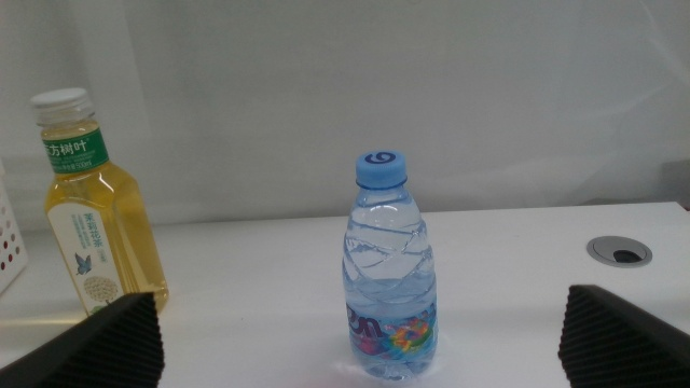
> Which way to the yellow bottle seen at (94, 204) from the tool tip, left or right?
left
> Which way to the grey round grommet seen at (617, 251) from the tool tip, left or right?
right
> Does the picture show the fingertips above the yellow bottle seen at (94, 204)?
no
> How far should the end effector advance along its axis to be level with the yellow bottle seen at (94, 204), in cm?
24.5
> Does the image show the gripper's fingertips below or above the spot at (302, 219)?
below
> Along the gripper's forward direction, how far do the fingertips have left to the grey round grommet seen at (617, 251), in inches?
13.1
